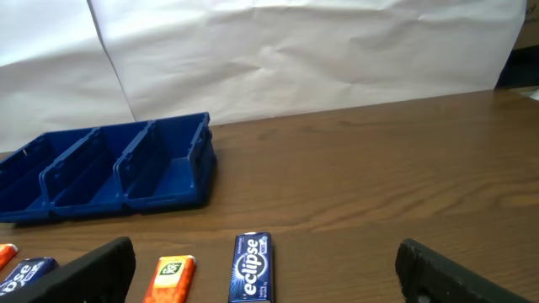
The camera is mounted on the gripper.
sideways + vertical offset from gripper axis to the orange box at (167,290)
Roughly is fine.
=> 10 centimetres to the left, then 17 centimetres down
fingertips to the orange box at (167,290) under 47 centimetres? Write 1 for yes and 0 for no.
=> 1
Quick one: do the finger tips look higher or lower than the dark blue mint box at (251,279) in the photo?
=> higher
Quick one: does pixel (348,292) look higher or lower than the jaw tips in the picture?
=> lower
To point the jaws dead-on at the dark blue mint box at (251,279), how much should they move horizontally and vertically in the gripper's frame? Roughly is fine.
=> 2 centimetres to the left, then 15 centimetres down
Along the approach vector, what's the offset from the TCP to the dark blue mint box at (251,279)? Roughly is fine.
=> 10 centimetres
